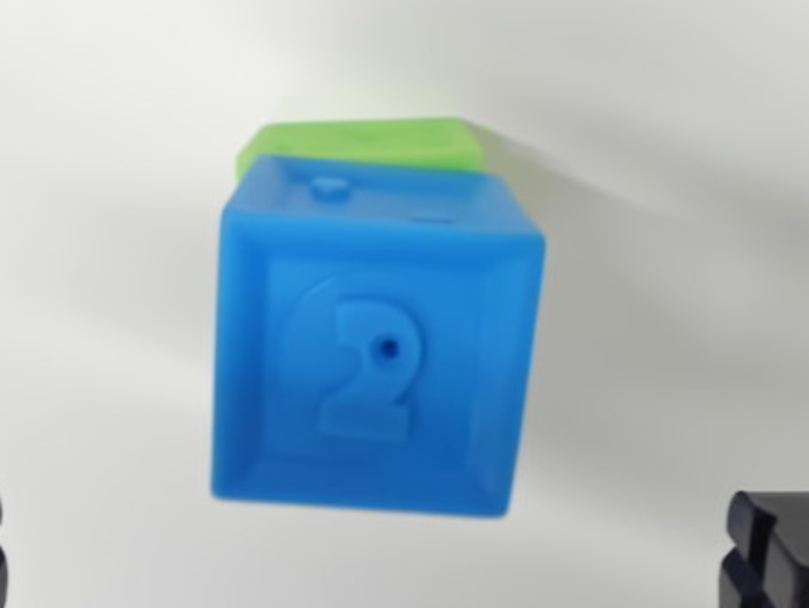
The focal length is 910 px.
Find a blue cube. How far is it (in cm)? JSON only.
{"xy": [378, 294], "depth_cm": 15.1}
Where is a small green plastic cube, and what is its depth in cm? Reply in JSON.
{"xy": [434, 143], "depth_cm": 21.5}
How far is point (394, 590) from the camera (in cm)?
28.6
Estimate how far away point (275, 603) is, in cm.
28.8
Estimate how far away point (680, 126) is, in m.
0.244
